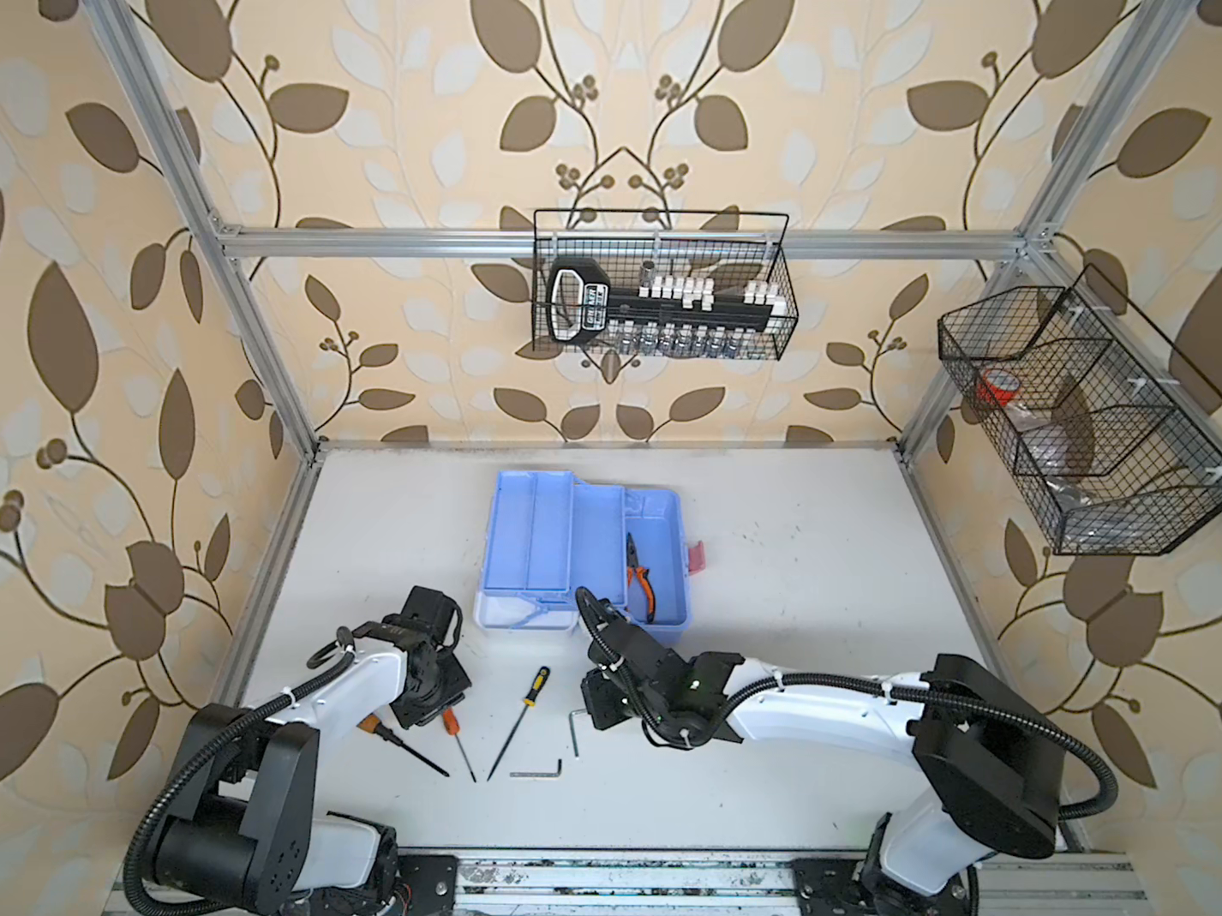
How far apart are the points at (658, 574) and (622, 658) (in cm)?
41.0
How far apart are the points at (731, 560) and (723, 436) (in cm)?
29.6
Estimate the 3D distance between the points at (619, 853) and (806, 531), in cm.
61.6
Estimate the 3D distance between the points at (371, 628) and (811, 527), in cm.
77.6
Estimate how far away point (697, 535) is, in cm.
110.4
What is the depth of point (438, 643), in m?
0.77
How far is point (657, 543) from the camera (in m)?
1.07
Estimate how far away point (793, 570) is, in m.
1.06
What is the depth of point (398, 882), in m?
0.76
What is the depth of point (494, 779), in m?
0.85
